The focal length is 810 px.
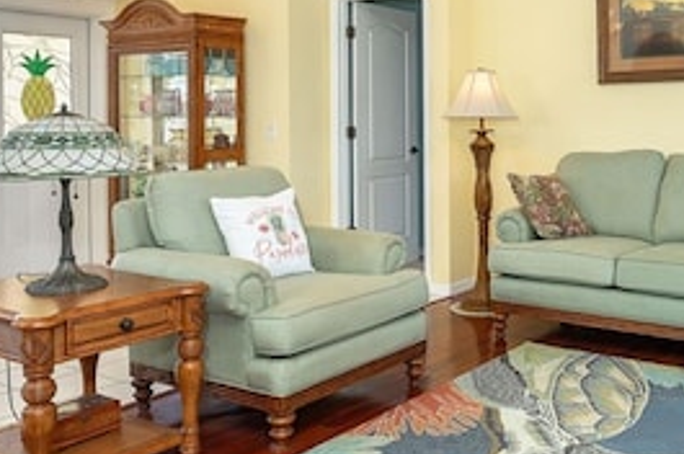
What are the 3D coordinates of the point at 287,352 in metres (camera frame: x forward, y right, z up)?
(3.09, -0.17, -0.44)

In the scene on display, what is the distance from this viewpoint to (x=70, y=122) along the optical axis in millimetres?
2836

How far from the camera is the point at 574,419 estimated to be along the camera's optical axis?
3.17 metres

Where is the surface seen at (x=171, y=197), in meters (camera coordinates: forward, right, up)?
(3.58, -0.69, 0.14)

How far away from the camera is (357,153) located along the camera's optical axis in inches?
233

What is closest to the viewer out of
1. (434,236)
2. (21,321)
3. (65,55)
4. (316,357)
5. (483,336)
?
(21,321)

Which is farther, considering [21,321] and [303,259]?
[303,259]

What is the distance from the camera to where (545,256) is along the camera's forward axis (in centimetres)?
412

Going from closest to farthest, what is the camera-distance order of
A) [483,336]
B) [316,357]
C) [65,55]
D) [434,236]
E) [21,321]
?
1. [21,321]
2. [316,357]
3. [483,336]
4. [434,236]
5. [65,55]

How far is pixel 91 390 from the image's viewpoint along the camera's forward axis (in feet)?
10.8

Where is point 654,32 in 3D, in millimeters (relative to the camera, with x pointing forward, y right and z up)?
(4459, 1837, 1141)

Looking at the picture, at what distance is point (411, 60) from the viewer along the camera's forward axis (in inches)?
249

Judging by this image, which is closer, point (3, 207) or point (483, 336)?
point (483, 336)

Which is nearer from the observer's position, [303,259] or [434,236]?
[303,259]

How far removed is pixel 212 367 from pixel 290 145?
99.6 inches

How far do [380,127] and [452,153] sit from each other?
3.17ft

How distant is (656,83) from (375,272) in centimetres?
218

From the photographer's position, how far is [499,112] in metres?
4.54

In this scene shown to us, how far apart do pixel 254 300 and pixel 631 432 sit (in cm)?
148

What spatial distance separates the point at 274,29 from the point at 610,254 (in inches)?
113

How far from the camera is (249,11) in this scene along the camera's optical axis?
5.74m

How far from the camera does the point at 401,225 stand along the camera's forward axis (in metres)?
6.35

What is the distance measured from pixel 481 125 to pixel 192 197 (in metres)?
2.13
